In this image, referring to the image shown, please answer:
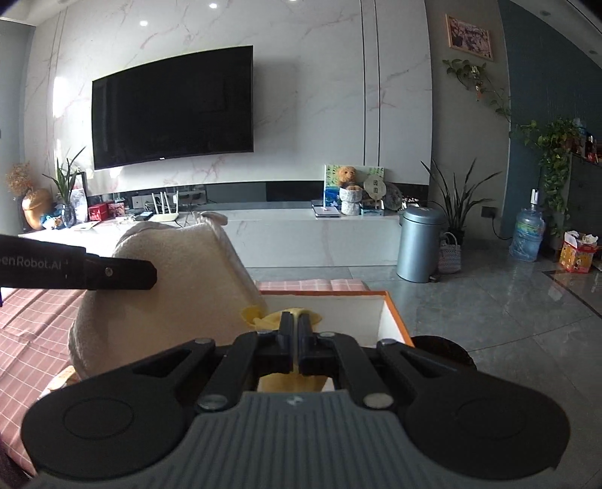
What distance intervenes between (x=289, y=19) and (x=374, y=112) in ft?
2.779

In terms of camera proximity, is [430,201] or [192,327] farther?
[430,201]

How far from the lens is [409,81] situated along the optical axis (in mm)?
1502

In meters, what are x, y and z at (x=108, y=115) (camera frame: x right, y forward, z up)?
(-1.300, 1.440, 0.947)

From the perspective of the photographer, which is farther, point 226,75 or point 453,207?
point 453,207

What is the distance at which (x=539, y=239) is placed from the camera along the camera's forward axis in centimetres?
162.6

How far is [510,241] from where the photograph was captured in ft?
6.321

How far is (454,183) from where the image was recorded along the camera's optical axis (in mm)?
1761

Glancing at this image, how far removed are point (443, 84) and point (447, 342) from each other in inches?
68.91

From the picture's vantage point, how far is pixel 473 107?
5.091ft

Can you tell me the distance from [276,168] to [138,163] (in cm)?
93.5

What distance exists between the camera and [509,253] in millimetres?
1852

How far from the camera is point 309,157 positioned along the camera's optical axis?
1.716m

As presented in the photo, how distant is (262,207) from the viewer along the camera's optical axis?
1829 millimetres

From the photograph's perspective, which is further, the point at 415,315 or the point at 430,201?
the point at 430,201

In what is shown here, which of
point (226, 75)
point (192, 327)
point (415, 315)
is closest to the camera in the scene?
point (192, 327)

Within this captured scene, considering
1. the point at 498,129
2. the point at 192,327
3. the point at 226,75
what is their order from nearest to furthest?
the point at 192,327 < the point at 226,75 < the point at 498,129

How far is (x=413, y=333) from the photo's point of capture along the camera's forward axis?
44.25 inches

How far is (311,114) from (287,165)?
1.207 ft

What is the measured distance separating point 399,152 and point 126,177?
75.61 inches

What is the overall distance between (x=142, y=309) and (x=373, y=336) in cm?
39.9

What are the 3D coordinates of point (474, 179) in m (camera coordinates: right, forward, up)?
(1.319, 1.761, 0.551)

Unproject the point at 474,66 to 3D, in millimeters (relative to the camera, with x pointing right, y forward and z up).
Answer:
(1288, 1406, 1361)
